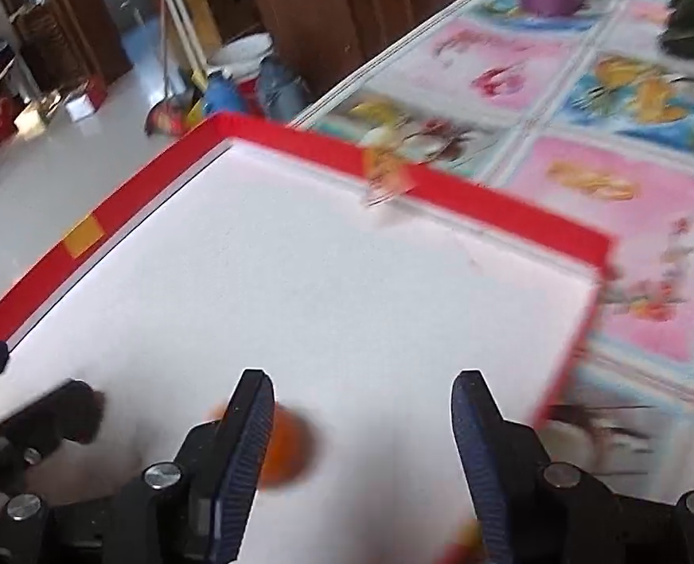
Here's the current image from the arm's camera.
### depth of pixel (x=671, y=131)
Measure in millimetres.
254 mm

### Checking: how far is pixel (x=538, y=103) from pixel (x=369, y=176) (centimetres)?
14.6 cm

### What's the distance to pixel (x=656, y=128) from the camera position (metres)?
0.260 m

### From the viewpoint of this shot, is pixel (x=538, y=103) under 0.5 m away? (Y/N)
Y

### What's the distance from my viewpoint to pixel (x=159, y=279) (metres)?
0.256 m

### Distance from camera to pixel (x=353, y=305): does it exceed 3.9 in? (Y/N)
Y

